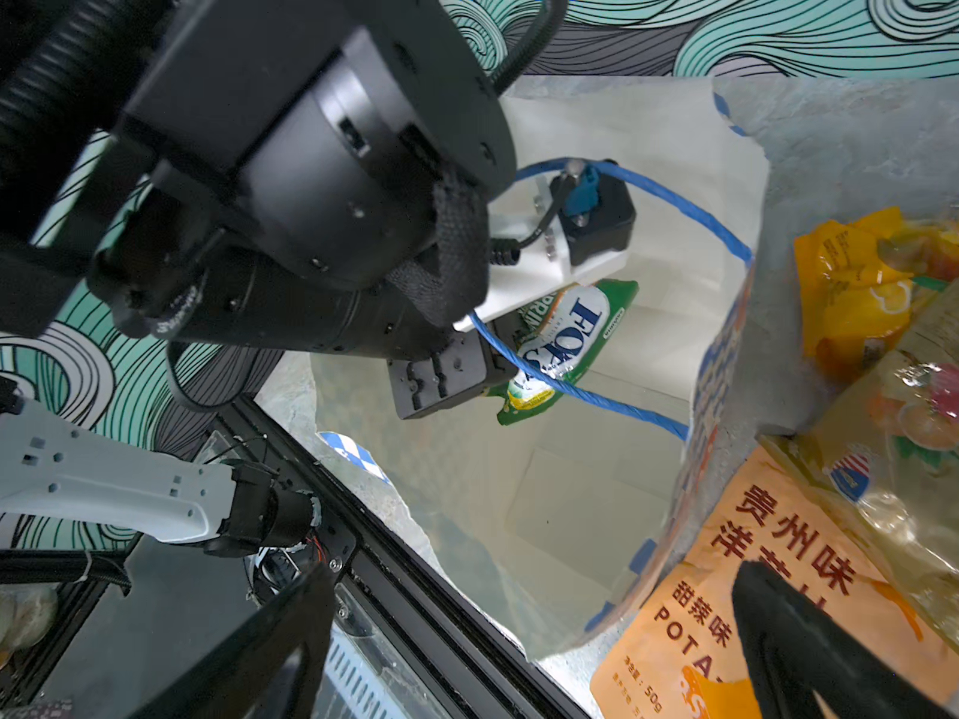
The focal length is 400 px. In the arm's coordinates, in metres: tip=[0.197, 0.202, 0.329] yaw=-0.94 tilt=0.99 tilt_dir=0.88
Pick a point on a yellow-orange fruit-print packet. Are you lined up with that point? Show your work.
Yellow-orange fruit-print packet: at (673, 670)
Where the gripper would land if lowered vertically: (659, 577)
Offset right in the image ≈ 0.005 m
Offset up in the image ≈ -0.058 m
Image right, in the arm's axes = (cos(yaw), sin(yaw)) = (cos(-0.94), sin(-0.94)) = (0.590, -0.808)
Image up, in the arm's axes = (-sin(yaw), cos(yaw)) = (0.808, 0.590)
Move = offset right × image right + offset up × image up = 0.005 × (0.590, -0.808) + (-0.058) × (0.808, 0.590) = (-0.044, -0.038) m
Goal = tip + move = (0.197, 0.202) + (-0.044, -0.038) = (0.153, 0.164) m
Length of the move = √((-0.044)² + (-0.038)²) = 0.058 m
Lined up (within 0.02 m)? 0.058 ≥ 0.02, so no
